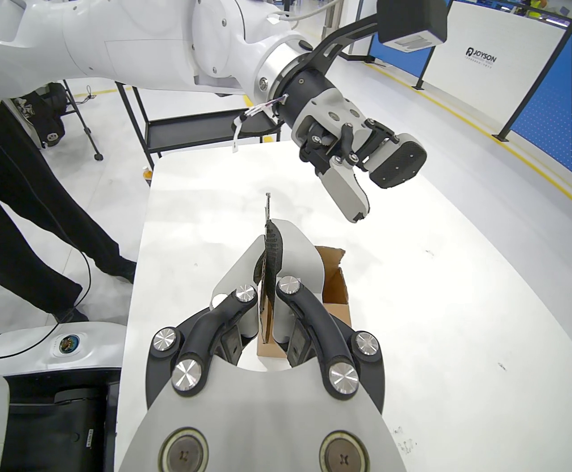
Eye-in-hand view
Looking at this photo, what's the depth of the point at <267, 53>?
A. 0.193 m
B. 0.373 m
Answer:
A. 0.193 m
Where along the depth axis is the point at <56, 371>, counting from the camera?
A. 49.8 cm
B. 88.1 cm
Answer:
A. 49.8 cm
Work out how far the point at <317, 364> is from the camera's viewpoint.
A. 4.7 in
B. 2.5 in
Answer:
B. 2.5 in
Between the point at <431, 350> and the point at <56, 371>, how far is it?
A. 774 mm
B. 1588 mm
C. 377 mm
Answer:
A. 774 mm
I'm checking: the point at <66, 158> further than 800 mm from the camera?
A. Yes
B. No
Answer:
A. Yes
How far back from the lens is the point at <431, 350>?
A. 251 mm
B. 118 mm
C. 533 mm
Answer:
A. 251 mm
